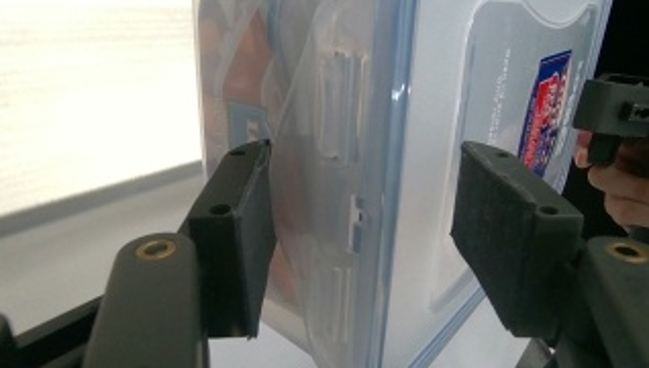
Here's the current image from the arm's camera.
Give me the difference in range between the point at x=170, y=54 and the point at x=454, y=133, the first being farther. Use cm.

30.9

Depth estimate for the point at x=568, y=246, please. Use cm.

7.9

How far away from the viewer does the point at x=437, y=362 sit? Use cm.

48.1

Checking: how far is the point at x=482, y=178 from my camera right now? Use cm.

9.9

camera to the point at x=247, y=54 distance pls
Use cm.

13.0

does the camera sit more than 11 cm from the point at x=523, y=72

yes

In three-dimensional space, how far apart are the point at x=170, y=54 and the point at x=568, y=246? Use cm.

44.1

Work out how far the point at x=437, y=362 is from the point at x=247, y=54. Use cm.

44.7

